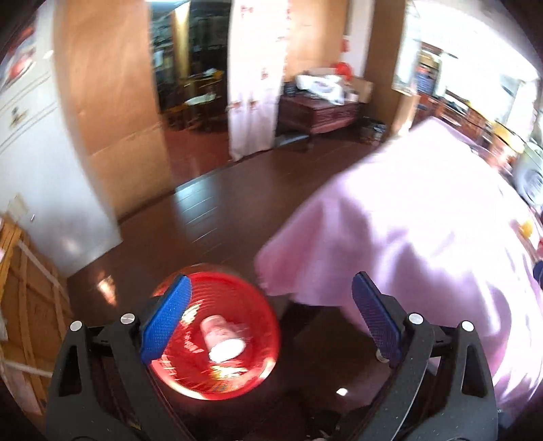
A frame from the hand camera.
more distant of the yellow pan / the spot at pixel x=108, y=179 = Not in frame.
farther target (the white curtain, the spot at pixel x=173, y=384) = white curtain
